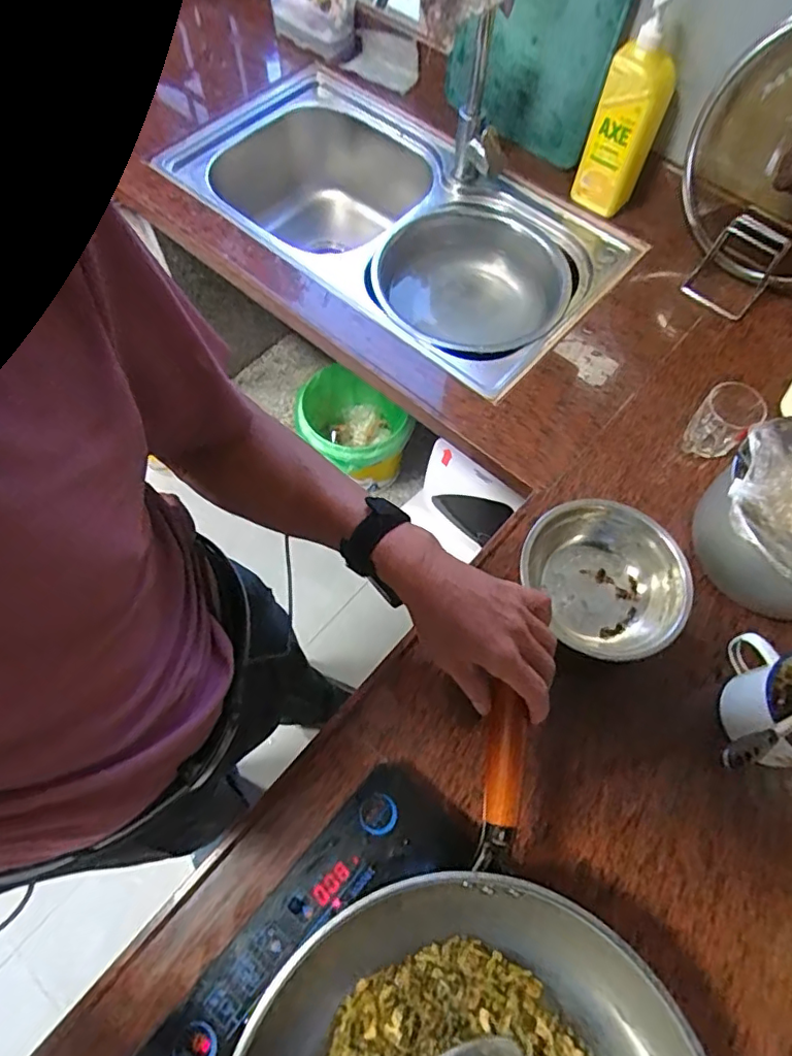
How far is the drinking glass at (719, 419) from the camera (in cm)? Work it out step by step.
Endpoints: (685, 454), (754, 388)
True size ~ 12.4 cm
Size in the image = sqrt((754 - 685)**2 + (454 - 388)**2) = 95 px
Focal length ~ 580 px
Distance = focal length * true size / size in the image = 580 * 12.4 / 95 = 75.7 cm
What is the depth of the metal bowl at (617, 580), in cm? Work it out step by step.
Endpoints: (519, 579), (692, 579)
True size ~ 20.2 cm
Size in the image = 692 - 519 = 173 px
Distance = focal length * true size / size in the image = 580 * 20.2 / 173 = 67.7 cm
